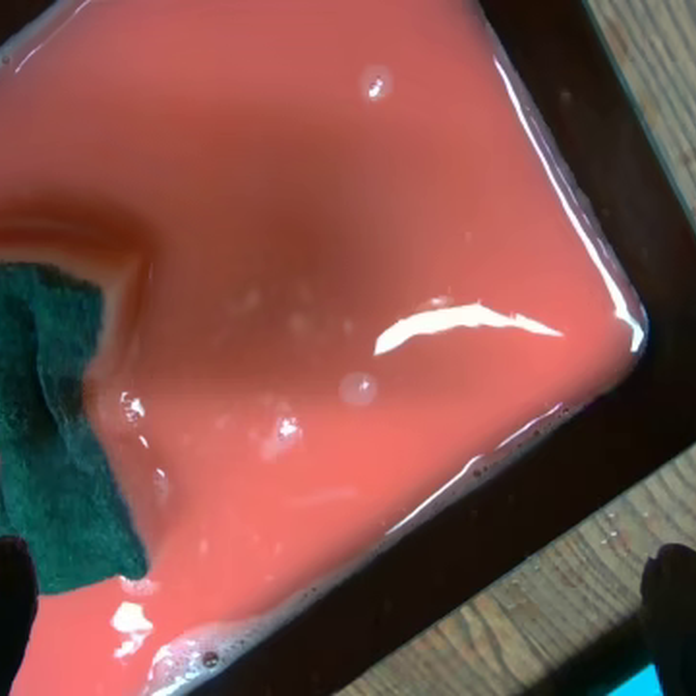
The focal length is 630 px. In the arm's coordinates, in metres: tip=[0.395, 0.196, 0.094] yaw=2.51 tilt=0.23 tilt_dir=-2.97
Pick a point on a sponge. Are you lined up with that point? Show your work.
Sponge: at (10, 312)
Going straight down, the gripper lands at: (286, 375)
Offset right in the image ≈ -0.063 m
Offset up in the image ≈ 0.027 m
Image right, in the arm's axes = (cos(yaw), sin(yaw)) = (cos(2.51), sin(2.51)) = (-0.807, 0.590)
Image up, in the arm's axes = (-sin(yaw), cos(yaw)) = (-0.590, -0.807)
Move = offset right × image right + offset up × image up = -0.063 × (-0.807, 0.590) + 0.027 × (-0.590, -0.807) = (0.035, -0.059) m
New position = tip + move = (0.395, 0.196) + (0.035, -0.059) = (0.430, 0.137) m
Length of the move = √(0.035² + (-0.059)²) = 0.069 m
Lined up (within 0.02 m)? 0.069 ≥ 0.02, so no
